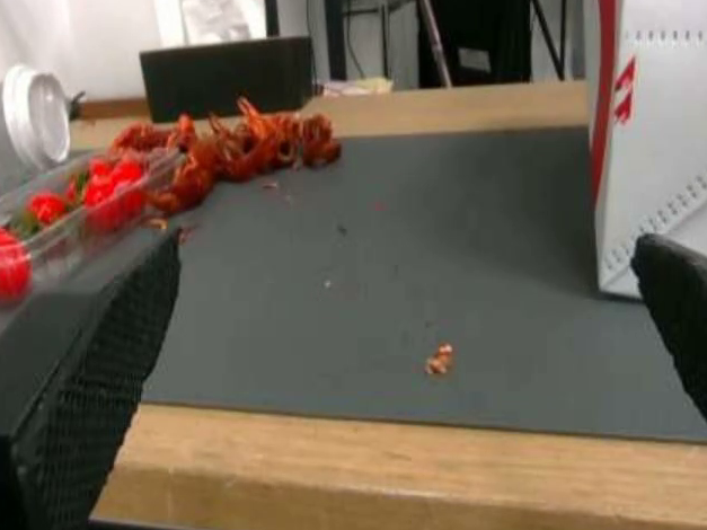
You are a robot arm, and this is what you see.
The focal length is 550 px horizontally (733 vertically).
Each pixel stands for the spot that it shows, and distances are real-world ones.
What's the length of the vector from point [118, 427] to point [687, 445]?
Best guess: 18.1 centimeters.
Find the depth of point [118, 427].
Somewhere near 9.3 centimeters.
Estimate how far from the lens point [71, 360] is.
Roughly 8.0 centimeters.
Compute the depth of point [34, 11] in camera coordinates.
Approximately 90.4 centimeters.
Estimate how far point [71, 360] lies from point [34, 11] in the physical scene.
Approximately 101.8 centimeters.
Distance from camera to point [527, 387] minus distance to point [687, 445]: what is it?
3.4 centimeters more distance.
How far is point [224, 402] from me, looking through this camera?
I'd say 23.6 centimeters.
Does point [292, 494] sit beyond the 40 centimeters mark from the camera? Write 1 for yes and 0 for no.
0
